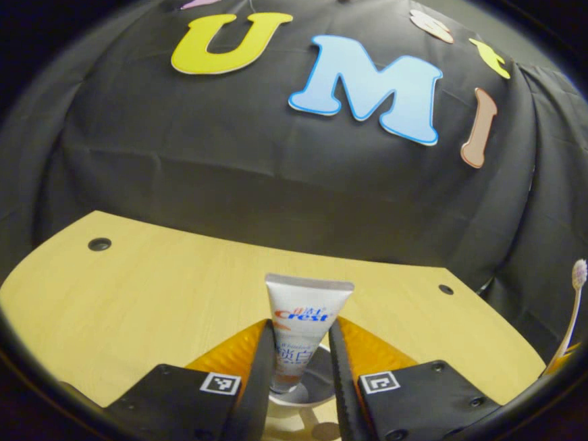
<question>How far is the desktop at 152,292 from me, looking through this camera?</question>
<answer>~26.3 centimeters</answer>
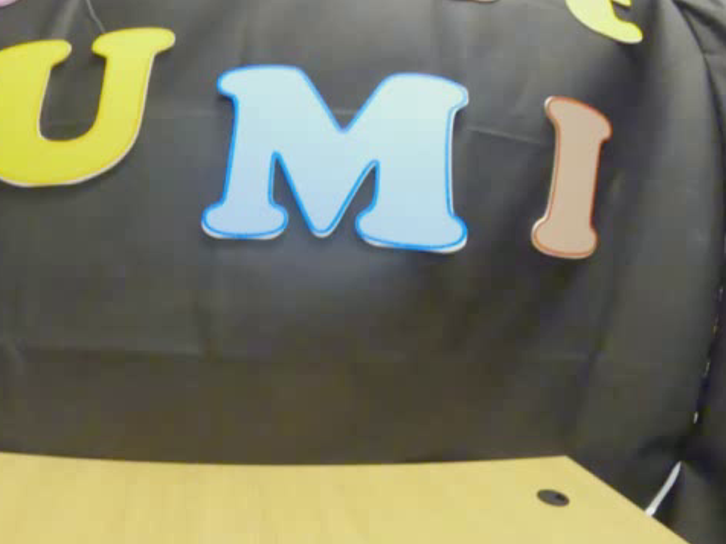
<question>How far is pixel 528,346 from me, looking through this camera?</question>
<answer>~68.8 centimeters</answer>
